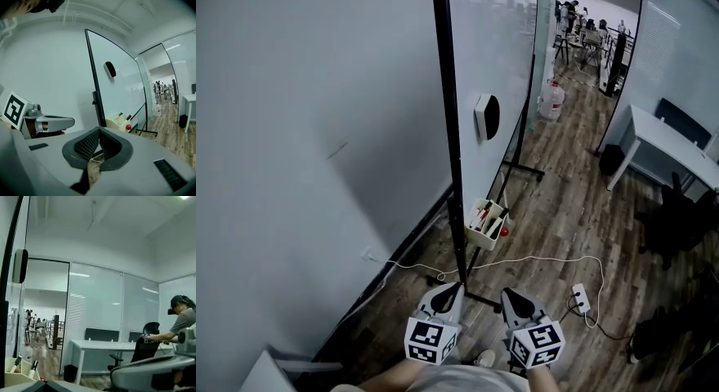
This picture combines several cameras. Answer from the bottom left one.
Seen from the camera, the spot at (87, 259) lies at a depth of 275 cm.
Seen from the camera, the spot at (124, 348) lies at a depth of 221 cm.
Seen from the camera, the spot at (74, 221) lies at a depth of 286 cm.
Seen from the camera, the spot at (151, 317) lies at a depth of 324 cm.
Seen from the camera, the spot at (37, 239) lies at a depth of 237 cm.
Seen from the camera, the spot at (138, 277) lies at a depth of 326 cm.
